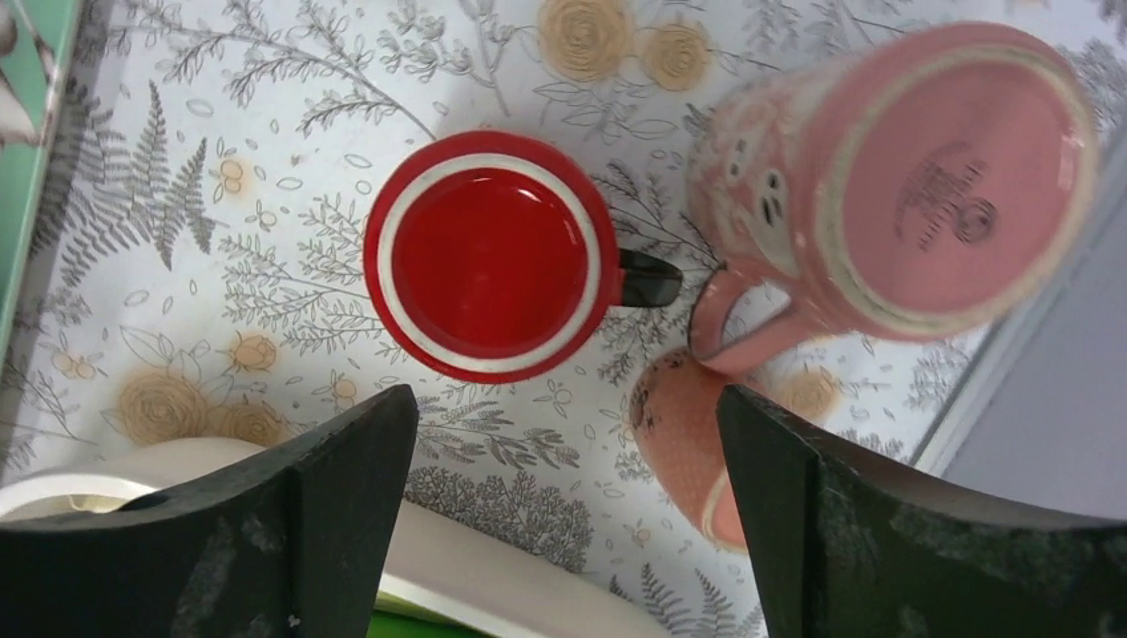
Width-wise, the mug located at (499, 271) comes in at 8.1 cm.
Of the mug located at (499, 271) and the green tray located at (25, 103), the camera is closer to the mug.
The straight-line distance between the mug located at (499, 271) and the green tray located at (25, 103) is 21.6 cm.
